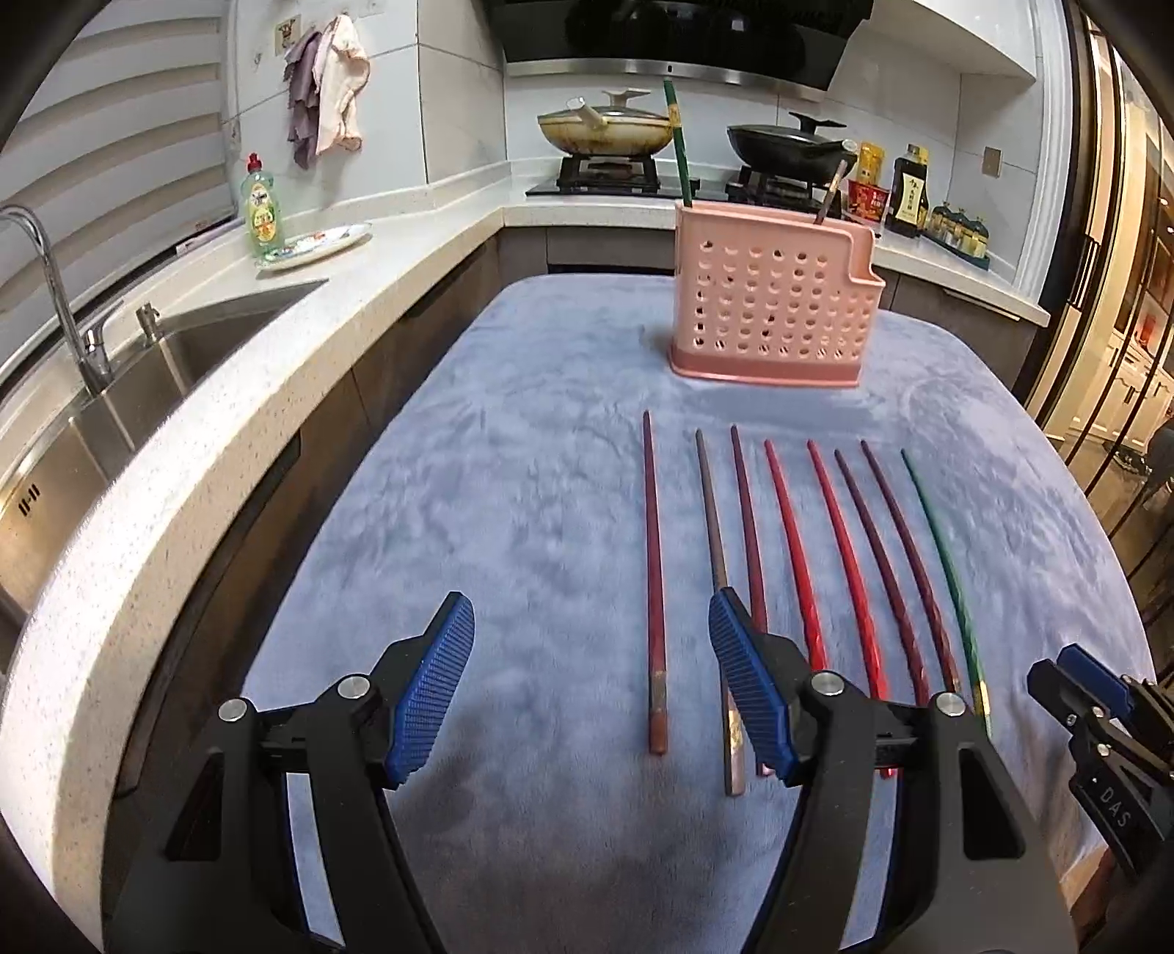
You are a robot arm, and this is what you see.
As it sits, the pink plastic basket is 14.2 cm tall.
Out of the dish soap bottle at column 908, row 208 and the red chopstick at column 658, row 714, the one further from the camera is the dish soap bottle.
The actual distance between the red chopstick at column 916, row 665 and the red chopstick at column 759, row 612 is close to 9.8 cm.
